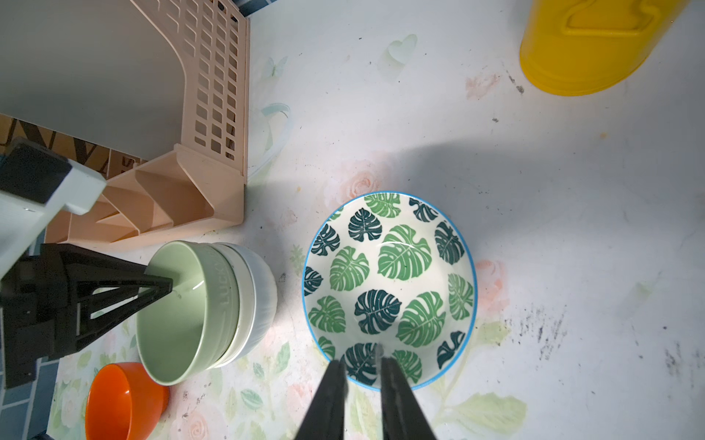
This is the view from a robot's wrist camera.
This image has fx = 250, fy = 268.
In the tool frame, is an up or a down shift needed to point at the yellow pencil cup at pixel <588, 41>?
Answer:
up
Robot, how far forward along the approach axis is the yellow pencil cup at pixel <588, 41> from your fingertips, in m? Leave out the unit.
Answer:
0.142
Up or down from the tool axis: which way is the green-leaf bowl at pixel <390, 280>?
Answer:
down
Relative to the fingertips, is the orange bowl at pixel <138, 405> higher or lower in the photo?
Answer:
lower
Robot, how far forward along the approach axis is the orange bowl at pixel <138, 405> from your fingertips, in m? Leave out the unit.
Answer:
0.116
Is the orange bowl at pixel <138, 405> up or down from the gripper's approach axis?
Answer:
down
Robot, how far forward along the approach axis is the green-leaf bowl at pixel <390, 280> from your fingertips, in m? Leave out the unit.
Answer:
0.112
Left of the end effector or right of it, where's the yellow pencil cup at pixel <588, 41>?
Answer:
right
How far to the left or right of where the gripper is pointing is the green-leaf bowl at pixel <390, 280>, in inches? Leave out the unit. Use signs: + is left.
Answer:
-1.1
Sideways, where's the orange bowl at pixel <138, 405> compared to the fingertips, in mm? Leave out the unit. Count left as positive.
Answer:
270
